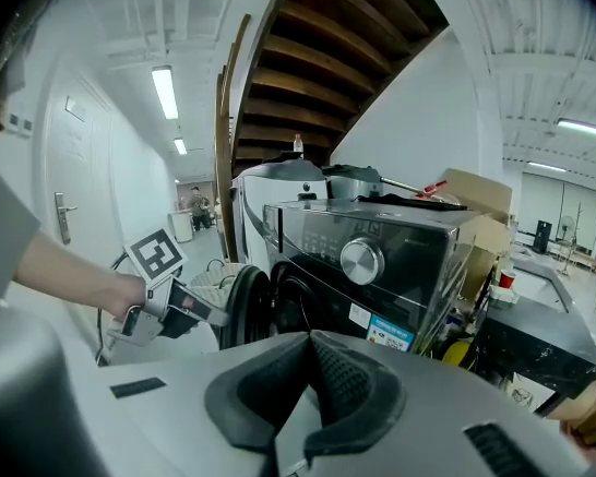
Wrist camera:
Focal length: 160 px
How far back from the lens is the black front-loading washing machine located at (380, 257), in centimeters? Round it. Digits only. 20
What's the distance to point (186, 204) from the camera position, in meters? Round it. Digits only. 3.67
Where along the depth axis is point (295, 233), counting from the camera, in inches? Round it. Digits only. 15
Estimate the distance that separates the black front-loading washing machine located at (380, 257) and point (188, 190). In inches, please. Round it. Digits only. 181
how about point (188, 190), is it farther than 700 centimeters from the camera no
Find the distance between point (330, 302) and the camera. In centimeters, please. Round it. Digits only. 31
